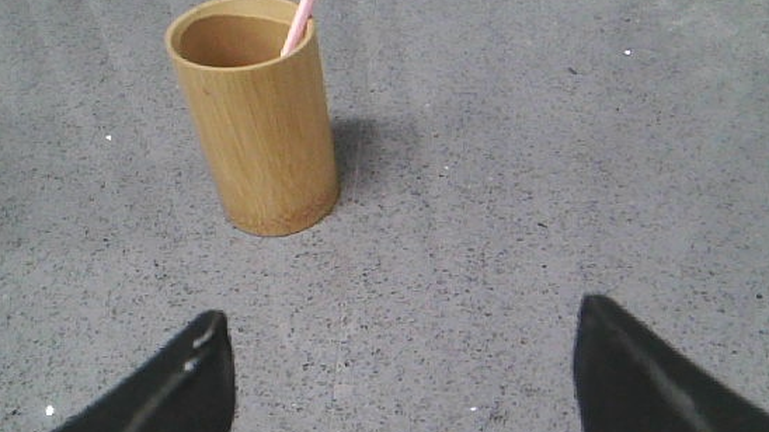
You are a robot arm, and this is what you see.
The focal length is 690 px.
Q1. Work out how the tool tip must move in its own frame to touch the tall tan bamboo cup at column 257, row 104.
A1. 7.9 cm to the left, 2.7 cm down, 25.5 cm forward

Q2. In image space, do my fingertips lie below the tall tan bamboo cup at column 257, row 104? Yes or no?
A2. yes

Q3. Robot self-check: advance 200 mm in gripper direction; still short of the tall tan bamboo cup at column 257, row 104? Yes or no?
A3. yes

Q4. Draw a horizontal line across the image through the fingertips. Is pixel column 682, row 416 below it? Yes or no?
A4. yes

